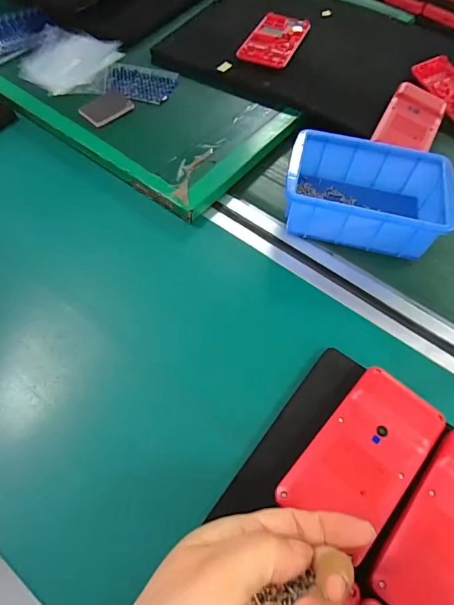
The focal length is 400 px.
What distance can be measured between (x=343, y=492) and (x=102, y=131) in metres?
0.410

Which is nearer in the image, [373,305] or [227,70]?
[373,305]

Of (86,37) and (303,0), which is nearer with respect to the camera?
(86,37)

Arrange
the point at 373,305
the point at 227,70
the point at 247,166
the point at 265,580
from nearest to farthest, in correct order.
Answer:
the point at 265,580 < the point at 373,305 < the point at 247,166 < the point at 227,70

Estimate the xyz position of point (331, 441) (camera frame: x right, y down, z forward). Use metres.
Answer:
(0.070, 0.093, 0.267)

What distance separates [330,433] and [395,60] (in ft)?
1.551

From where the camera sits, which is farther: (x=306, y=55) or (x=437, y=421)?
(x=306, y=55)

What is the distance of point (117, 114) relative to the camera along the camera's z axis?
445 mm

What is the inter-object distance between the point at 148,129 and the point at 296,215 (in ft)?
0.652

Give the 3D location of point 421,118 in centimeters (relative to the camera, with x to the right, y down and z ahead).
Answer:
(22.2, -21.0, 45.8)

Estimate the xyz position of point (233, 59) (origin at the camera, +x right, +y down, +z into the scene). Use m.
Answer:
(0.008, -0.295, 0.486)

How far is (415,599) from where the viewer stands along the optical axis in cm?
22.9

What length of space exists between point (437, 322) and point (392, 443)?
0.133 m

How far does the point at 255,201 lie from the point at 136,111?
173 millimetres

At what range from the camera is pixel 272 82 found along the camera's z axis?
0.473 metres

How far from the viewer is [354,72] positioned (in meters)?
0.485

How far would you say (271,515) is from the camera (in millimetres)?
210

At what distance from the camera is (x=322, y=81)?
477mm

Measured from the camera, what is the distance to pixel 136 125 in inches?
17.34

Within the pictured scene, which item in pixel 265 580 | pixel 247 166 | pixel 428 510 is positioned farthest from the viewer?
pixel 247 166

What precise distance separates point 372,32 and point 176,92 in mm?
285

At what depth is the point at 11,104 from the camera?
44.6 cm

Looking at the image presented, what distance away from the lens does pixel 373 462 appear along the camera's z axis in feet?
0.859
